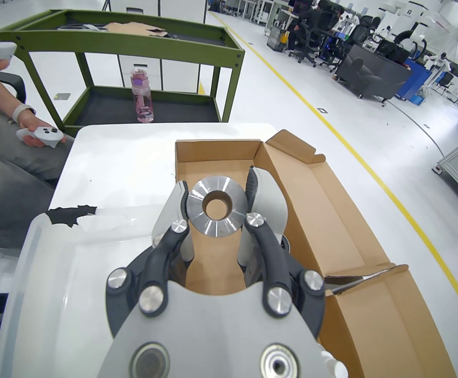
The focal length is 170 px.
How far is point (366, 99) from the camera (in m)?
2.87
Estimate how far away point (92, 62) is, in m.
2.06
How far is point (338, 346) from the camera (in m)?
0.23
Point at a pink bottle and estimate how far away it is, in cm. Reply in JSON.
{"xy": [141, 96], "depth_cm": 71.8}
